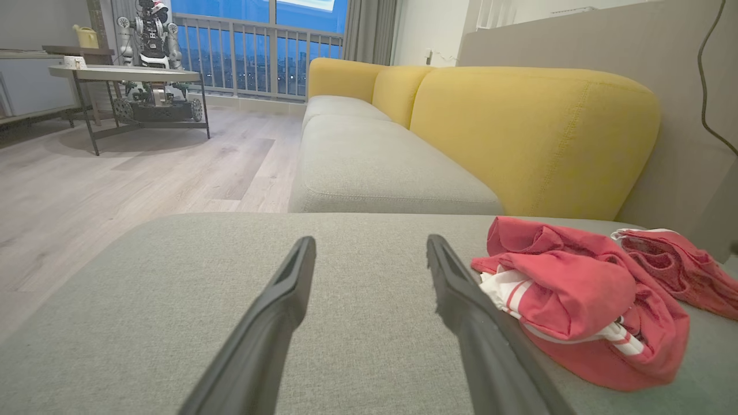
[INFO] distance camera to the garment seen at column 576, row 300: 21 cm
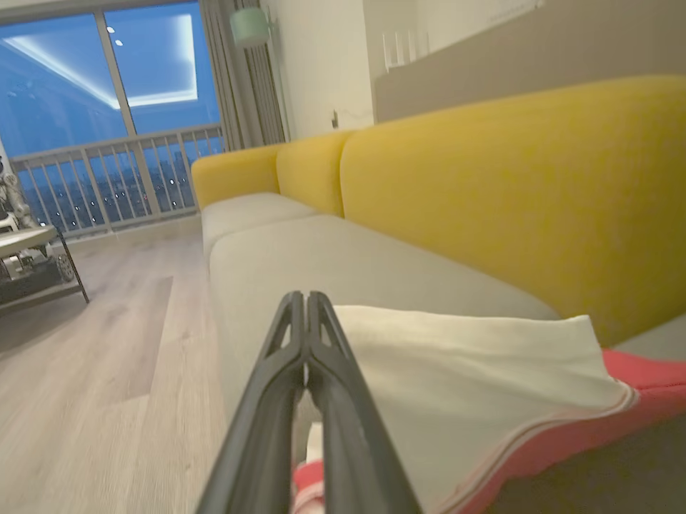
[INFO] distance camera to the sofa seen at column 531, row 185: 63 cm
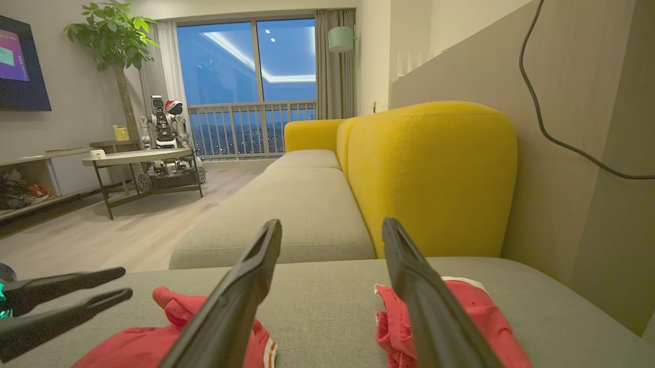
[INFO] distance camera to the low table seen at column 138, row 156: 175 cm
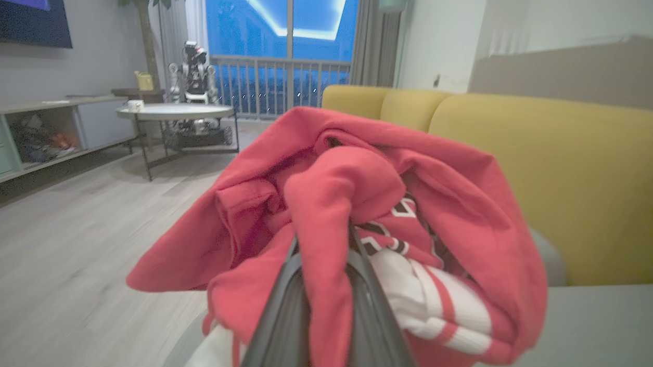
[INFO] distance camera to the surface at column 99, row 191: 148 cm
